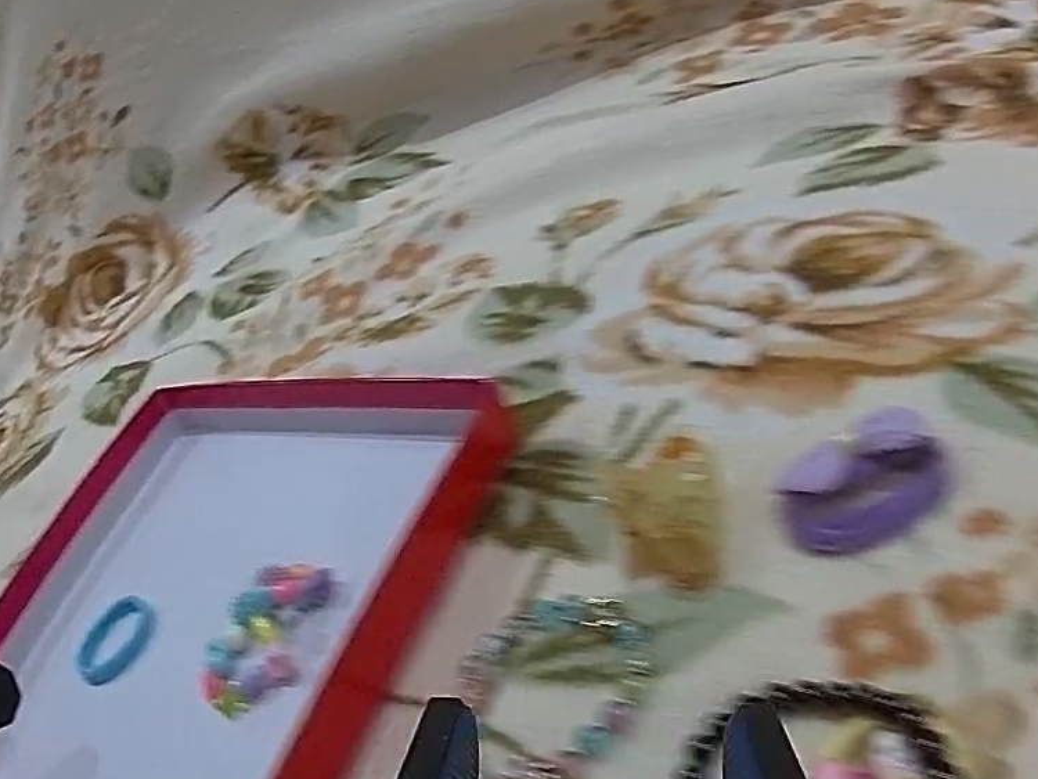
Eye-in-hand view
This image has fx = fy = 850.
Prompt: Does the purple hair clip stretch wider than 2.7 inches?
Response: nope

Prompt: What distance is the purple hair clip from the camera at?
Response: about 9.0 inches

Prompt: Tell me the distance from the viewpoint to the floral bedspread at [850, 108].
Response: about 14.6 inches

